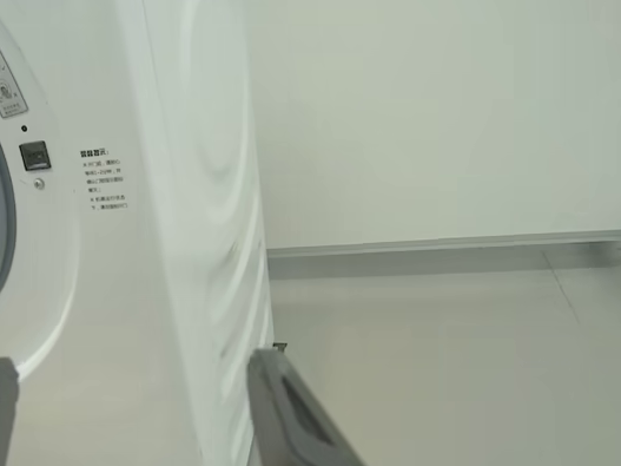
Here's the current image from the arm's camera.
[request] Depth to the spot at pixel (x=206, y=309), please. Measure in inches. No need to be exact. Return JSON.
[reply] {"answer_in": 21}
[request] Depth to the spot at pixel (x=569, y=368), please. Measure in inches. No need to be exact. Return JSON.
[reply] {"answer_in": 36}
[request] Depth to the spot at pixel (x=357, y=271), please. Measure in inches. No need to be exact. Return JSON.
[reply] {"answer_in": 48}
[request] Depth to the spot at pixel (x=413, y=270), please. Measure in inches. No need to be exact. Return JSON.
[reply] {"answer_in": 47}
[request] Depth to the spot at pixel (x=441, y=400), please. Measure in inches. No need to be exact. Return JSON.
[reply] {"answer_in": 34}
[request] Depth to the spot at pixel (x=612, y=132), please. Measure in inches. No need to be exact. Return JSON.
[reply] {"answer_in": 42}
